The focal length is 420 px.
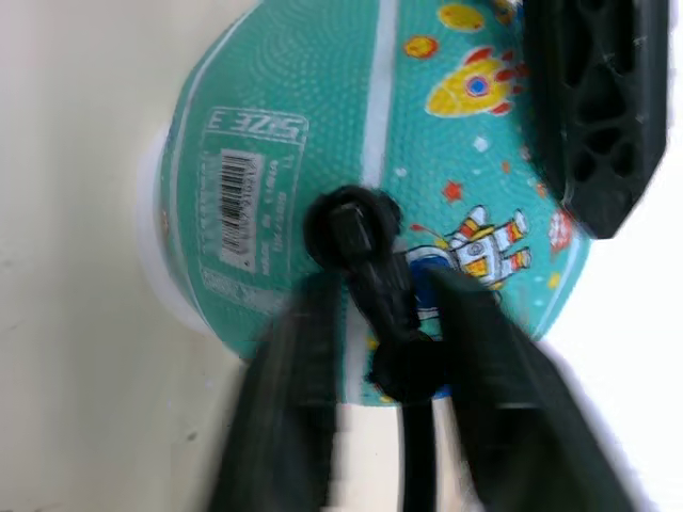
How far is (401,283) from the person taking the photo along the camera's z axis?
0.091 metres

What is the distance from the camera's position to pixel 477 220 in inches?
4.02

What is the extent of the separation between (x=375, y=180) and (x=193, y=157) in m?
0.054

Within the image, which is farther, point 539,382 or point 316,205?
point 316,205

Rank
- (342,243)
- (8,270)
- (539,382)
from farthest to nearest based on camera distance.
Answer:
(8,270), (342,243), (539,382)

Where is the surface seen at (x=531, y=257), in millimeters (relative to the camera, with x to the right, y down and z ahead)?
(52, 1, 110)

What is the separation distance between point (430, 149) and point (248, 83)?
0.171 ft

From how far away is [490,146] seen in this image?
10.0cm

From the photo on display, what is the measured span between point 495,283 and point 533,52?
0.185ft

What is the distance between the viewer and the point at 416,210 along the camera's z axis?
99 millimetres

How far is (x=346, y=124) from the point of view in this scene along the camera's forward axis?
0.098m

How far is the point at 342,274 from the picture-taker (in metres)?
0.093

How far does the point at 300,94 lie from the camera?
0.103m

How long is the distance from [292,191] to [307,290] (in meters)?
0.027

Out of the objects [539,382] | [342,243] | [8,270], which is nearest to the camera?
[539,382]

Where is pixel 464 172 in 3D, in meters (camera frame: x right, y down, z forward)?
(0.030, -0.019, 0.099)

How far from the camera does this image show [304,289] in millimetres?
88

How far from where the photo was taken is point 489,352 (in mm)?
67

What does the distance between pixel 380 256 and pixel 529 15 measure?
0.064 m

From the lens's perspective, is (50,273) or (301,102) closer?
(301,102)

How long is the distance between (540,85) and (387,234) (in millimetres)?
51

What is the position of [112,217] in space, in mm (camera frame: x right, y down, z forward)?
(-96, -15, 173)
